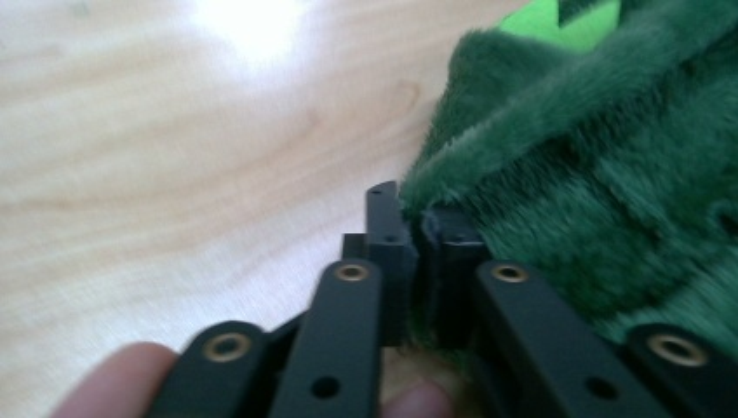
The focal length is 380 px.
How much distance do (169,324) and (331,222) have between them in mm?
55

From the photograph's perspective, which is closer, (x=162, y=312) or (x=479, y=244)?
(x=479, y=244)

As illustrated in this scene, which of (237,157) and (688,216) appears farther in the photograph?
(237,157)

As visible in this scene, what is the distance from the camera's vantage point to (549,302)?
0.210 feet

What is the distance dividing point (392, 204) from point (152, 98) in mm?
100

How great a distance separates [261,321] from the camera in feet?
0.35

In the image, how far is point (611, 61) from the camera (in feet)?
0.28

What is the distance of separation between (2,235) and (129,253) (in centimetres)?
3.5

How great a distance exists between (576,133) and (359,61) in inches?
3.67

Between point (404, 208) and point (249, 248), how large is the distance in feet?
0.17

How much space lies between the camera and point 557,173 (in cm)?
9.5

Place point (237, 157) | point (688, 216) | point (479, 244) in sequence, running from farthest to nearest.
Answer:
point (237, 157), point (688, 216), point (479, 244)

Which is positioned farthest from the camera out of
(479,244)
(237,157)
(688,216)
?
(237,157)

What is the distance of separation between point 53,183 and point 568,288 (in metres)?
0.15

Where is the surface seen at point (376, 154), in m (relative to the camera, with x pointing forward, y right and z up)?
(0.136, 0.003, 0.020)

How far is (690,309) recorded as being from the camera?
83 mm

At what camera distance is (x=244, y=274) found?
4.41 inches

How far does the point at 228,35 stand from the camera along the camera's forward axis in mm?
151

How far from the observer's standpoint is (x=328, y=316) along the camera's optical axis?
61 mm

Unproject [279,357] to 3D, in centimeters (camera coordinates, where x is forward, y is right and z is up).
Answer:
(6.5, -1.6, -2.6)

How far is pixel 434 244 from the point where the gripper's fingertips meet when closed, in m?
0.03

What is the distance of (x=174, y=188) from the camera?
12.1cm

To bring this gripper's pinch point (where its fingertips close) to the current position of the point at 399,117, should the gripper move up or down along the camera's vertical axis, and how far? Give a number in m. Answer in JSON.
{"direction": "up", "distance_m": 0.043}

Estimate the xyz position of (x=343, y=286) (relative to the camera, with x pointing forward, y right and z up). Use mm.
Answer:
(68, -5, -14)

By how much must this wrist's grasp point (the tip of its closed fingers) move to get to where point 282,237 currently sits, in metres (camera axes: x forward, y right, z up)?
(0.005, -0.037, -0.001)

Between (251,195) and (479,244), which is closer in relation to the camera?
(479,244)

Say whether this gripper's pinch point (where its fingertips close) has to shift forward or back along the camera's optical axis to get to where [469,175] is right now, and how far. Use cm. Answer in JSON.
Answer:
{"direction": "back", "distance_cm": 2.1}
